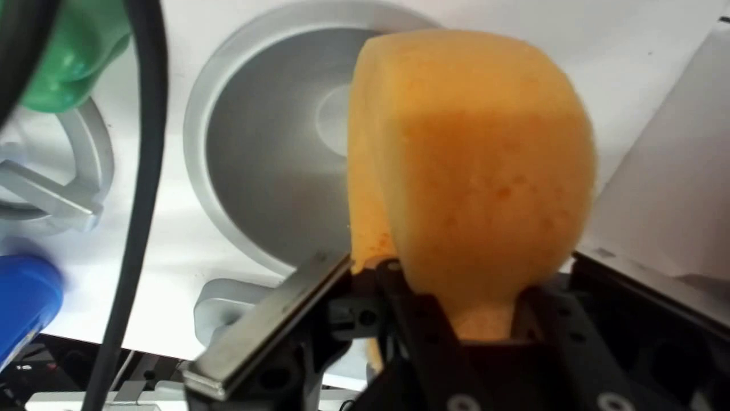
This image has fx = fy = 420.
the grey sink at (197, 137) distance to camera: 207 mm
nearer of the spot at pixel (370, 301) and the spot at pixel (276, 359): the spot at pixel (276, 359)
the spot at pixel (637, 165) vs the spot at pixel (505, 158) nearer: the spot at pixel (505, 158)
